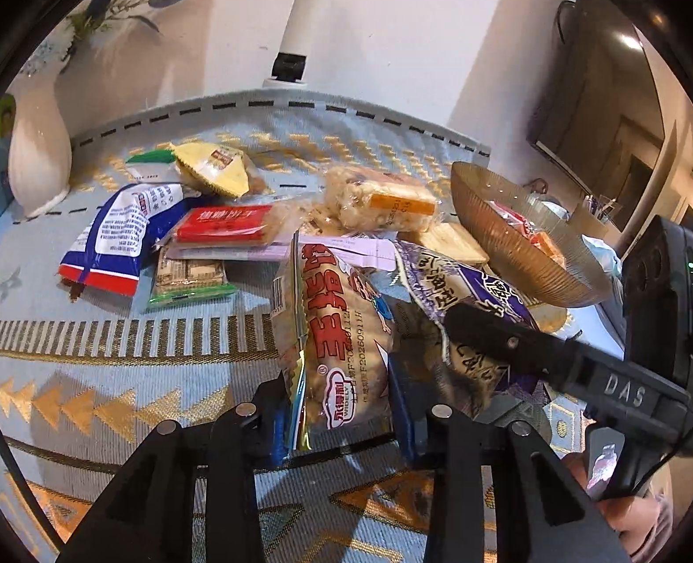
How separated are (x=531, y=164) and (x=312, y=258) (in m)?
0.612

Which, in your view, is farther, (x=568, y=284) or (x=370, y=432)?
(x=568, y=284)

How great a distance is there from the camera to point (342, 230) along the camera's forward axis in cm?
17.8

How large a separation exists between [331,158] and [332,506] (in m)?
0.306

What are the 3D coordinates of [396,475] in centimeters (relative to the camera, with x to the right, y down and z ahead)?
(2.5, 9.5, 10.7)

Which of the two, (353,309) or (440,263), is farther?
(440,263)

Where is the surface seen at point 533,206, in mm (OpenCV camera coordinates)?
(314, -128, 366)

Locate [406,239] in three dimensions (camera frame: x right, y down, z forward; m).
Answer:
(0.044, -0.031, 0.195)

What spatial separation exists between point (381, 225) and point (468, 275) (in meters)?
0.068

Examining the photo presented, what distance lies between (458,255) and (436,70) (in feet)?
1.011

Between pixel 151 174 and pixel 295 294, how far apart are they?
14.0 cm

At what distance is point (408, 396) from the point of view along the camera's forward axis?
0.084 metres

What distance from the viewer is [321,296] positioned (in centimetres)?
10.2

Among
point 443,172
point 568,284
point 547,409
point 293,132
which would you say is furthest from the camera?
point 443,172

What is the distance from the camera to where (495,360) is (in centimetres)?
10.4

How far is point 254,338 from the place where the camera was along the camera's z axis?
141 mm

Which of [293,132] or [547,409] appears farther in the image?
[293,132]

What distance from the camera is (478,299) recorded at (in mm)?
121

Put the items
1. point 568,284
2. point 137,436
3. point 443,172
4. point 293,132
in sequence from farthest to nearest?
point 443,172, point 293,132, point 568,284, point 137,436

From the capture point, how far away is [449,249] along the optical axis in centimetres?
20.4

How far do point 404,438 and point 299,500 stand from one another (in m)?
0.063

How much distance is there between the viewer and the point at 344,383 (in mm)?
90

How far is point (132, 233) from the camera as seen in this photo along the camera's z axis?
112 mm
